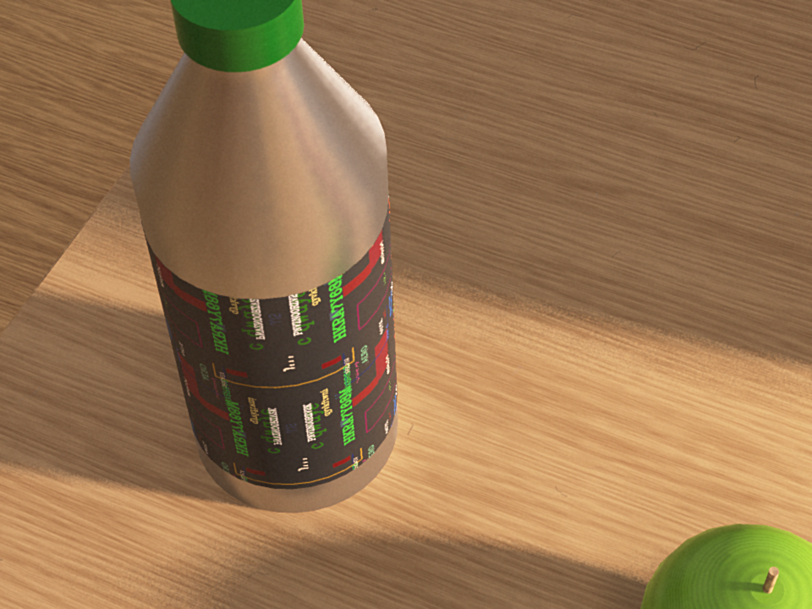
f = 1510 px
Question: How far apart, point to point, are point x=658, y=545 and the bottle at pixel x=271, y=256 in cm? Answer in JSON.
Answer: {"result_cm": 16.8}

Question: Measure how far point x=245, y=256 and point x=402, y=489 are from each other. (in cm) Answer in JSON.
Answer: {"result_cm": 13.4}

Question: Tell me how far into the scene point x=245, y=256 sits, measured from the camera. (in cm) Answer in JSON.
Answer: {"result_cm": 37.3}

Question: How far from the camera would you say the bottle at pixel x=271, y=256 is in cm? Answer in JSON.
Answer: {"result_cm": 37.3}

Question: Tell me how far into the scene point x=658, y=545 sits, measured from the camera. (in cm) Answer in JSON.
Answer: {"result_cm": 46.6}

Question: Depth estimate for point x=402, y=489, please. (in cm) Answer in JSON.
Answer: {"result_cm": 48.0}

